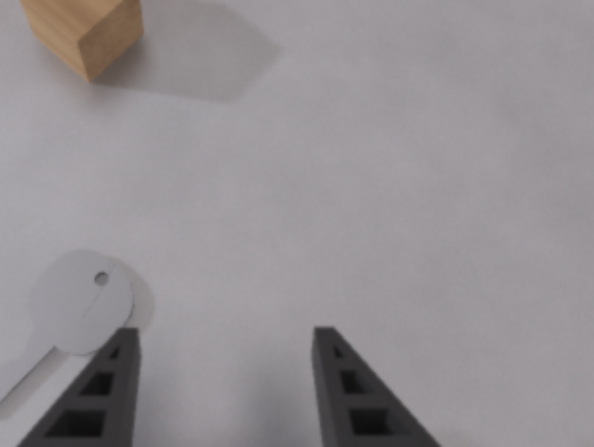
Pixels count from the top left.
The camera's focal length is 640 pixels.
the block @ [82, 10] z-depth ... 0.18 meters
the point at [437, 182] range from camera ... 0.21 meters
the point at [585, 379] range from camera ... 0.20 meters
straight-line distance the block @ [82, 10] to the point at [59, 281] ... 0.08 meters
